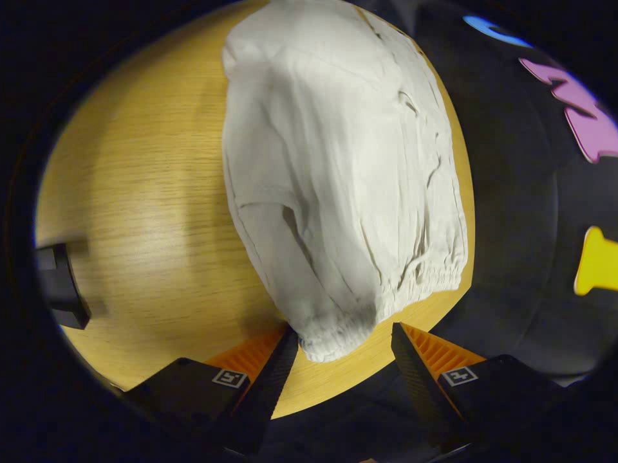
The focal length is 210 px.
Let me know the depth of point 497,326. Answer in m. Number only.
0.313

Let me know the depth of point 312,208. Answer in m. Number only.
0.141

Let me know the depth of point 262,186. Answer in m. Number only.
0.125

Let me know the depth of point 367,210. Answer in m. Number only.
0.172

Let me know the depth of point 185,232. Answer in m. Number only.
0.106

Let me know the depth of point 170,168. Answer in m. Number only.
0.099

